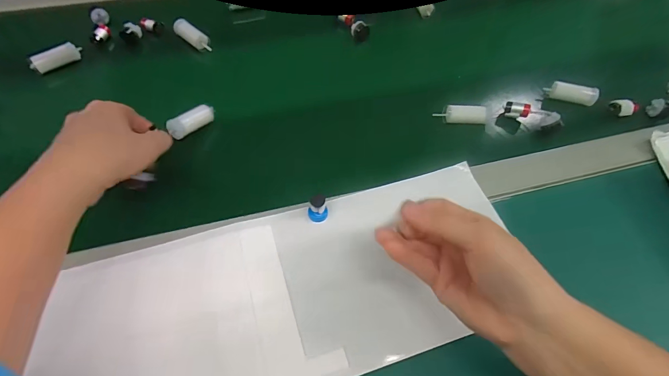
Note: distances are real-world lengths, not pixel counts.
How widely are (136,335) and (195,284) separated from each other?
2.15 inches

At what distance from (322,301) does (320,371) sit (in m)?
0.05

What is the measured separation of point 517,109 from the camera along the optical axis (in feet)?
1.32

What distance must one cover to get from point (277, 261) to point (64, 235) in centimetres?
15.3

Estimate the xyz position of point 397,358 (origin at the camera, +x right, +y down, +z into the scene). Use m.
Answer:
(0.049, 0.133, 0.274)

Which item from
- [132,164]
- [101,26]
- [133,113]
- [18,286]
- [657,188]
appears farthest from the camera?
[101,26]

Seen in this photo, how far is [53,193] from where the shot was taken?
214 millimetres

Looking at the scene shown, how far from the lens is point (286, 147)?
1.885ft

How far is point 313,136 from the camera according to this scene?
0.58 metres

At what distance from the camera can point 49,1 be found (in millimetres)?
489

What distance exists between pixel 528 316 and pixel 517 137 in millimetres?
288

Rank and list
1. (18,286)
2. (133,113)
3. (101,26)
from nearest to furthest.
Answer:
(18,286)
(133,113)
(101,26)

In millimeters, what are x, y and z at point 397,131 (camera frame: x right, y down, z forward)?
(102, -91, 566)

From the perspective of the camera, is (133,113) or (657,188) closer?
(133,113)

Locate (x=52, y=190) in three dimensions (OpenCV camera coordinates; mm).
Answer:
(-172, 1, 214)

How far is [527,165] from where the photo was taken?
43.6 centimetres

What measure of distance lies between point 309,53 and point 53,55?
1.100ft

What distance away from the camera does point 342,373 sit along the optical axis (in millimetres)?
267

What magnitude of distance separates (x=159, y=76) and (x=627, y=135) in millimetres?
595

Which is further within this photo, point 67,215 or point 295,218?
point 295,218

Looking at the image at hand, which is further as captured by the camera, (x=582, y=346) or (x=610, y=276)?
(x=610, y=276)

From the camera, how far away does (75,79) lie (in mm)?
467

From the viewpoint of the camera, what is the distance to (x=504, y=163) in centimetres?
46.1
